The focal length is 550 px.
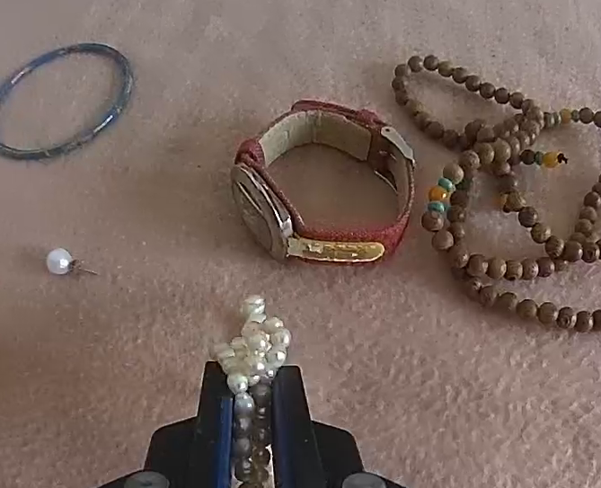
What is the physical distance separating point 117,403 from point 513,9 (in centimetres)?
25.5

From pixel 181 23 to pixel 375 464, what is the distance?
0.694ft

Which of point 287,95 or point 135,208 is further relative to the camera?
point 287,95

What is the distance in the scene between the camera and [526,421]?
14.7cm

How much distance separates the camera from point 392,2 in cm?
25.3

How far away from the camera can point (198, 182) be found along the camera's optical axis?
0.195 metres

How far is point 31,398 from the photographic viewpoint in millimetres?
153

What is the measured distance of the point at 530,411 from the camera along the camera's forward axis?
0.149 metres

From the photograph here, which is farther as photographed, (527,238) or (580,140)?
(580,140)

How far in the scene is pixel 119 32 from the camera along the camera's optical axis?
24.7 cm

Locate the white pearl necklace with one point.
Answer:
(256, 342)

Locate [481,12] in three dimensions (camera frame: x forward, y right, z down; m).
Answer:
(0.250, 0.093, -0.114)

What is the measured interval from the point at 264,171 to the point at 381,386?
0.075m

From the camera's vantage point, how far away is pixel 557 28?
0.799 ft

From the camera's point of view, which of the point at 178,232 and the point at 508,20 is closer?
the point at 178,232

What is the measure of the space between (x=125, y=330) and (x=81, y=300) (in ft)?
0.064

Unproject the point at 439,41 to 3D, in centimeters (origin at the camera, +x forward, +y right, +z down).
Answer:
(23.5, 6.5, -9.1)

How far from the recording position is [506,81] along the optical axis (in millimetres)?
219

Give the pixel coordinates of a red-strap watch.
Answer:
[322,194]
